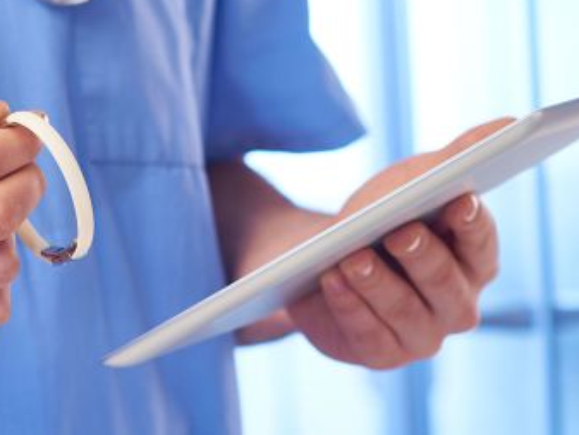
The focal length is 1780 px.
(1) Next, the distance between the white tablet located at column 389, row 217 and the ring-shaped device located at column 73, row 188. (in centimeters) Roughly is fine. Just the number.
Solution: 14
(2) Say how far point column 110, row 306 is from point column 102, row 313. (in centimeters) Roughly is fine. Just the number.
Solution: 1
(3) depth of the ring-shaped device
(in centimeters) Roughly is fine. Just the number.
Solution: 67
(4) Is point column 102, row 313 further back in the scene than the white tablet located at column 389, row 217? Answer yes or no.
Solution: Yes
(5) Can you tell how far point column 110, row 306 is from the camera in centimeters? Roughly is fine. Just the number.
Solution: 86
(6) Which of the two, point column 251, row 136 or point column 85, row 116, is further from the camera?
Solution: point column 251, row 136
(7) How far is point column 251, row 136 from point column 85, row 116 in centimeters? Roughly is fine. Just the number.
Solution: 18
